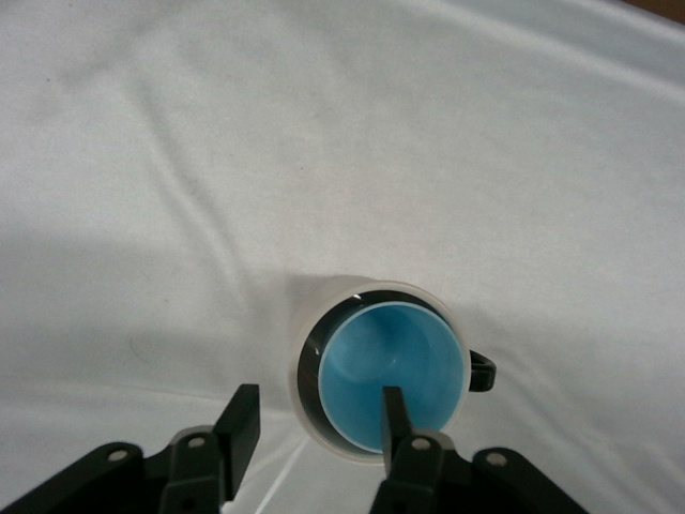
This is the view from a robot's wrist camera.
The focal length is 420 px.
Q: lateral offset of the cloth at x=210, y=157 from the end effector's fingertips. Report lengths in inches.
left: 3 inches

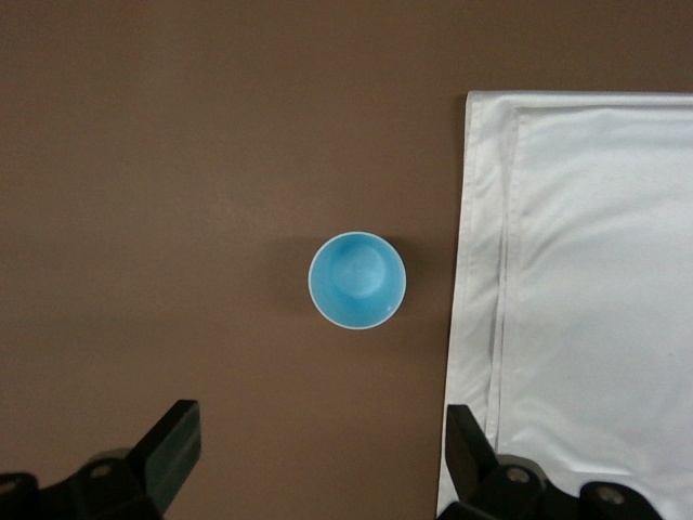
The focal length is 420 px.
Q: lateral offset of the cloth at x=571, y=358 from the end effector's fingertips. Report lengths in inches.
right: 9 inches

